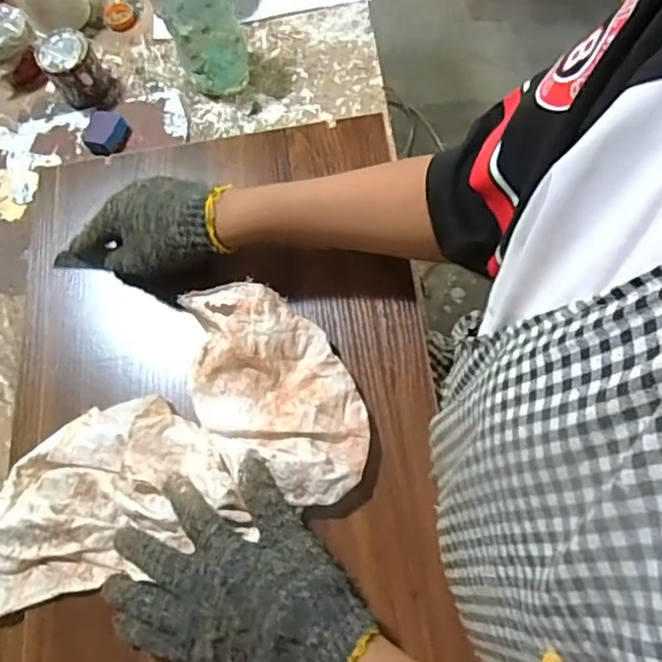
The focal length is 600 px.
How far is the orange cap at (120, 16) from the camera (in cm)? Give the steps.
Edges: (102, 17), (137, 17)
Actual size ≈ 4.8 cm
Size in pixels = 137 - 102 = 35 px
Distance from the camera = focal length * actual size / size in pixels = 600 * 4.8 / 35 = 82.3 cm
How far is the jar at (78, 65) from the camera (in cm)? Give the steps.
Edges: (53, 33), (109, 109)
Actual size ≈ 12.0 cm
Size in pixels = sqrt((109 - 53)^2 + (109 - 33)^2) = 94 px
Distance from the camera = focal length * actual size / size in pixels = 600 * 12.0 / 94 = 76.6 cm
